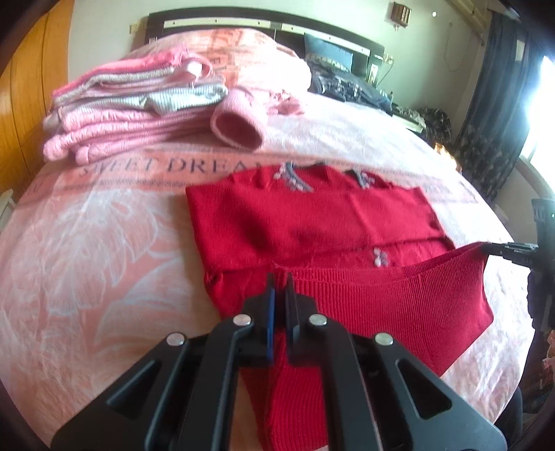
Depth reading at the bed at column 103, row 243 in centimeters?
around 20.7 cm
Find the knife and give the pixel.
not in the image
